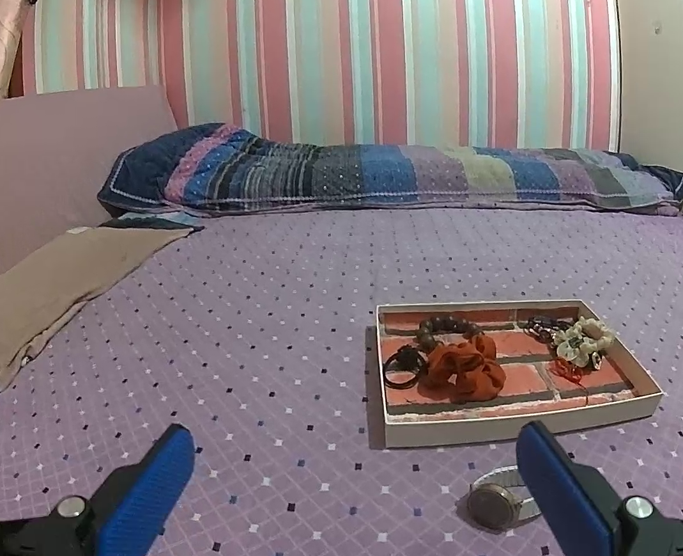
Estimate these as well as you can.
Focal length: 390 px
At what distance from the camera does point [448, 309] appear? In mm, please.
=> Point [448, 309] sits about 554mm away.
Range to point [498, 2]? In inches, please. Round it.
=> Approximately 55in.
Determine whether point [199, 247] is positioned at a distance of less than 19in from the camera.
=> no
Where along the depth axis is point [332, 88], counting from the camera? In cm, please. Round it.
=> 167cm or so.
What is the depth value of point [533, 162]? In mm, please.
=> Depth: 1201mm.
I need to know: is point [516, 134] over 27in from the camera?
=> yes
